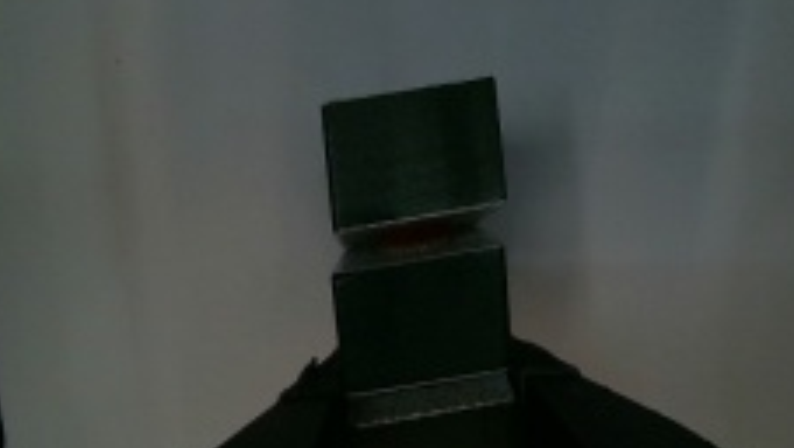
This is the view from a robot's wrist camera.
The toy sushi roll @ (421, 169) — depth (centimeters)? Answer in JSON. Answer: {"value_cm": 10.7}
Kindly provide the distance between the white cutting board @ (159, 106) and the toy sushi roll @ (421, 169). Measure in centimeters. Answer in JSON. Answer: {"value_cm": 11.0}
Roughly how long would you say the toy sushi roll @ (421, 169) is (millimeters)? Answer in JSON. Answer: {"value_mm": 33}
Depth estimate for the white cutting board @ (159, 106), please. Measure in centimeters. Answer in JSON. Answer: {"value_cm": 17.6}
